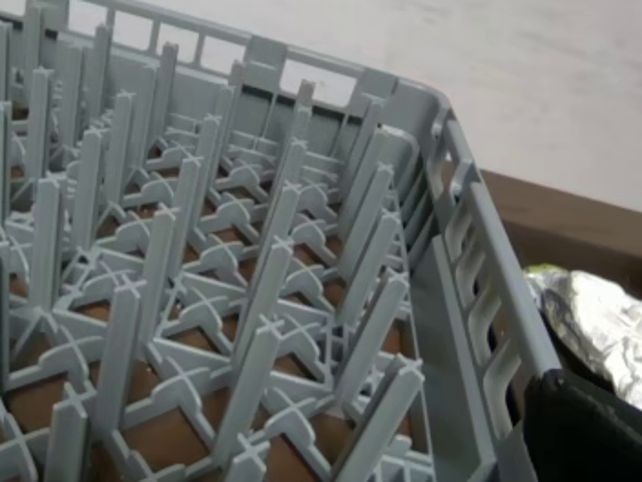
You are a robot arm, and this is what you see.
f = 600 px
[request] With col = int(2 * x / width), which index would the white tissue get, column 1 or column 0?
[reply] column 1
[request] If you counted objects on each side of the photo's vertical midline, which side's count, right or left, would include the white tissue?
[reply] right
